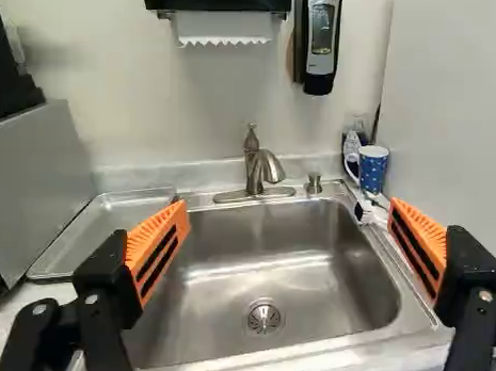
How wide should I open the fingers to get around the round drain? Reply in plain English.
Maybe 8.8 cm.
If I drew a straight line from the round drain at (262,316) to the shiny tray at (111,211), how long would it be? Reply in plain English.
roughly 53.0 cm
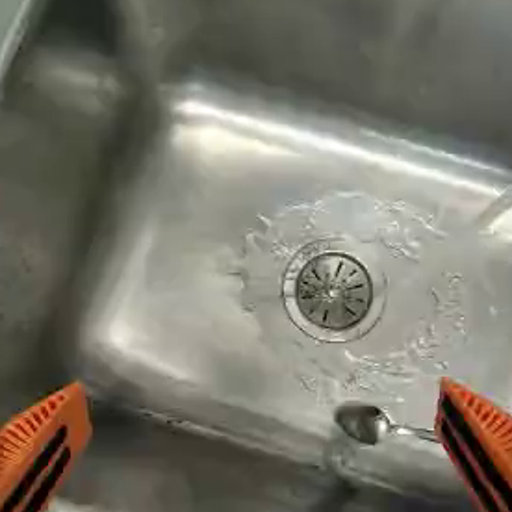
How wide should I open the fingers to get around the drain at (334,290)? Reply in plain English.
Maybe 10.8 cm.
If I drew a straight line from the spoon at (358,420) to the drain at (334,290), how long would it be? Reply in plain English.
roughly 14.0 cm
